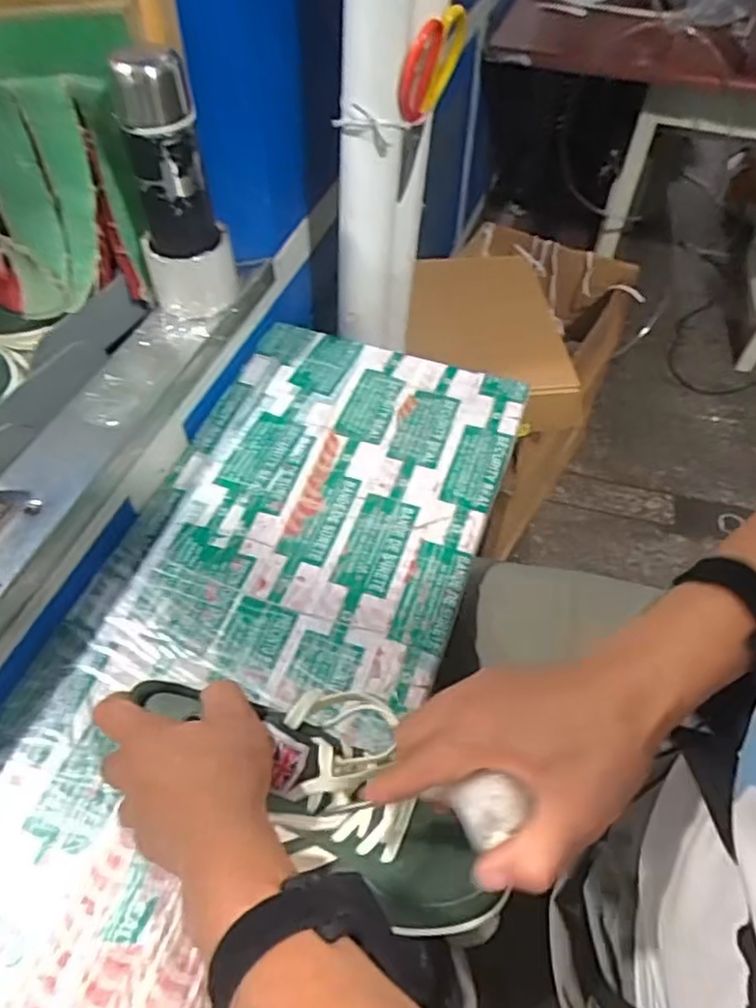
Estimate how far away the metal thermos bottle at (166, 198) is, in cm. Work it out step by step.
Edges: (136, 47), (204, 317)
Real size ~ 27.1 cm
Apparent size = sqrt((204 - 136)**2 + (317 - 47)**2) = 278 px
Focal length ~ 680 px
Distance = focal length * real size / apparent size = 680 * 27.1 / 278 = 66.3 cm
